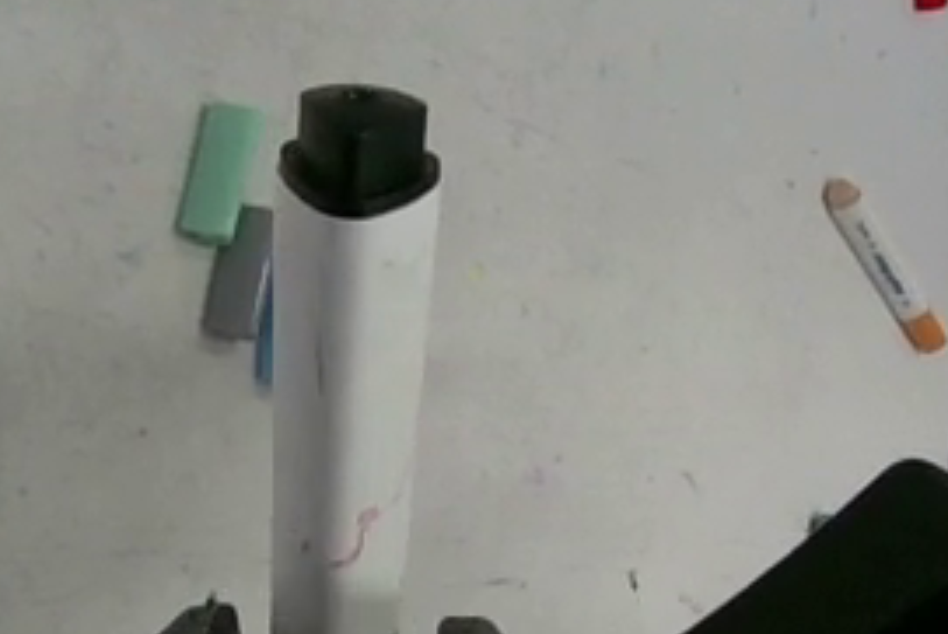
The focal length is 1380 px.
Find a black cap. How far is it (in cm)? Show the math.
Position in the image: (362, 162)
Edges: (285, 152), (425, 152)
Apparent span = 425 - 285 = 140 px
Physical span: about 1.1 cm
Depth = focal length * physical span / apparent span = 1380 * 1.1 / 140 = 10.8 cm
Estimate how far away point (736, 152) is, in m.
0.482
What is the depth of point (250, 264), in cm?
31.7
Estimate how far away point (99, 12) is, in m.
0.288
